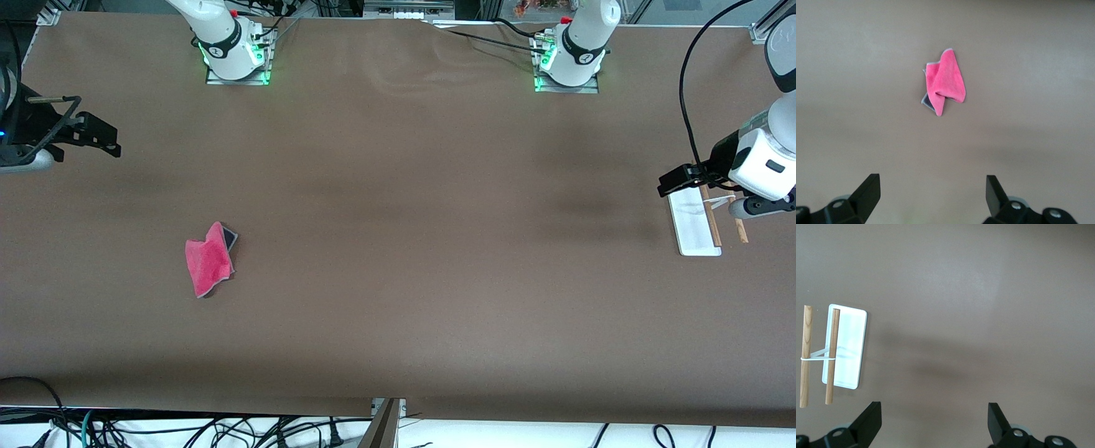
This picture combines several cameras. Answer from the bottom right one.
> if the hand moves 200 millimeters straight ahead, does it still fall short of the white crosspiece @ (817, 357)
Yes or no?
Yes
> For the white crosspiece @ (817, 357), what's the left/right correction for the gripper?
Left: 285 millimeters
